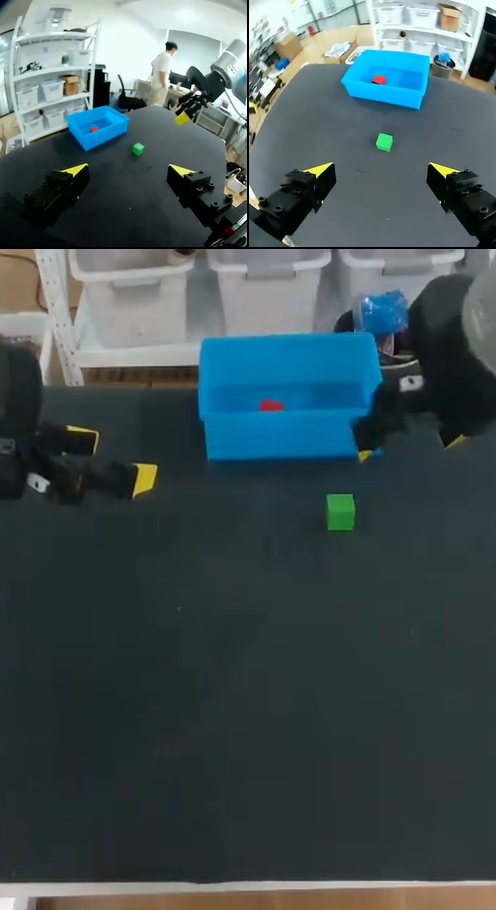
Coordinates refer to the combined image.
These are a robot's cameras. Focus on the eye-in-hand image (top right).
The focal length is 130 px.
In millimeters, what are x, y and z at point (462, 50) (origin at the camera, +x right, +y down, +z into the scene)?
(938, -791, 944)

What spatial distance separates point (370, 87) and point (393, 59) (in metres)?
0.160

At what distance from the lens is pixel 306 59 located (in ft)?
6.838

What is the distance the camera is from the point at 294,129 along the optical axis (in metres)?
0.379

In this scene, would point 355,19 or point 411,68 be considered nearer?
point 411,68

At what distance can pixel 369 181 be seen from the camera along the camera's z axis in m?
0.263

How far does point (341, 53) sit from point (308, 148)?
4.882ft

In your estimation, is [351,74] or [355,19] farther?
[355,19]

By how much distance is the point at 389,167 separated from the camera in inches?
10.62

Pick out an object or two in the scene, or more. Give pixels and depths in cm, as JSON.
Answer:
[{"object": "box", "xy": [382, 95], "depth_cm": 32.6}, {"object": "green cube", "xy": [384, 142], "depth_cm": 27.0}]

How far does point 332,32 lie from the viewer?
260.1 cm

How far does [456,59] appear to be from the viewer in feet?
3.549

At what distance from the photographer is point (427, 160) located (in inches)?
10.10

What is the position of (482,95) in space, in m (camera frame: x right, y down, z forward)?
(0.358, -0.091, 0.298)

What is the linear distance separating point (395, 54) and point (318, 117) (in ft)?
1.038

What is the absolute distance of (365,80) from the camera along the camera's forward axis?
16.25 inches

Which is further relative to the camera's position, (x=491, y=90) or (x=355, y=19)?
(x=355, y=19)

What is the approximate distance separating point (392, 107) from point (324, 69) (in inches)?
14.55
